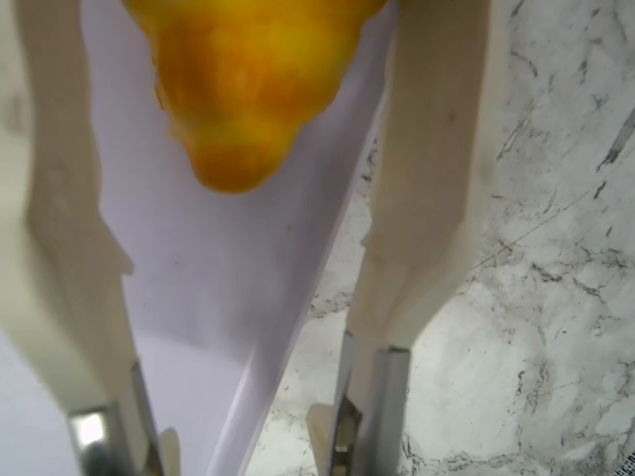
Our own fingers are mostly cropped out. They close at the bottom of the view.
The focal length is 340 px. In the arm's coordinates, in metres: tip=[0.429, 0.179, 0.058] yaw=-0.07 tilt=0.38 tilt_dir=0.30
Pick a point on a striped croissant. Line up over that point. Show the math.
Striped croissant: pixel (251, 39)
Going straight down, the gripper lands at: (230, 375)
Error right in the picture: about -0.003 m
Error up in the picture: about 0.094 m
Picture right, in the arm's axes = (cos(yaw), sin(yaw)) = (cos(-0.07), sin(-0.07)) = (0.998, -0.070)
Picture up, in the arm's axes = (-sin(yaw), cos(yaw)) = (0.070, 0.998)
Move = error right * picture right + error up * picture up = -0.003 * (0.998, -0.070) + 0.094 * (0.070, 0.998) = (0.004, 0.094) m
Target = tip + move = (0.429, 0.179) + (0.004, 0.094) = (0.433, 0.273) m
Distance to move = sqrt(0.004^2 + 0.094^2) = 0.094 m
Lined up before the move (within 0.02 m)? 0.094 >= 0.02, so no
